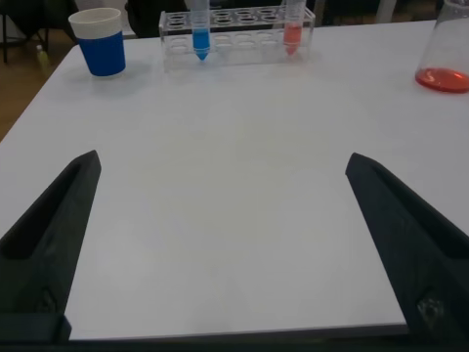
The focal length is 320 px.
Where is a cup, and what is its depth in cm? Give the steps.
Pixel: (97, 22)
Edges: (79, 44), (122, 40)
Span in the image = sqrt((122 - 79)^2 + (44 - 40)^2) = 43 px
Actual span: about 6.3 cm
Depth = focal length * actual span / span in the image = 320 * 6.3 / 43 = 46.9 cm
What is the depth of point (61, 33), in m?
2.985
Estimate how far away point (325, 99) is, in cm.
42.9
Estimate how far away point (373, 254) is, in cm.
25.1
